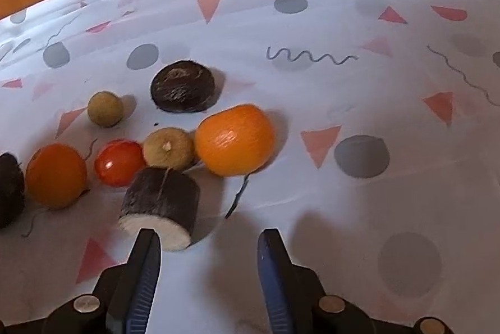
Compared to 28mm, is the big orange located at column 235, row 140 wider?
Yes.

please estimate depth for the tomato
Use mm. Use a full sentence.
From the look of it, the tomato is 187mm from the camera.

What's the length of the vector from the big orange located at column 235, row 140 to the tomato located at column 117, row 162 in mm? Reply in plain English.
Straight-line distance, the big orange located at column 235, row 140 to the tomato located at column 117, row 162: 68mm.

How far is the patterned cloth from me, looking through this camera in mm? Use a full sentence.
Along the camera's viewing axis, the patterned cloth is 146mm out.

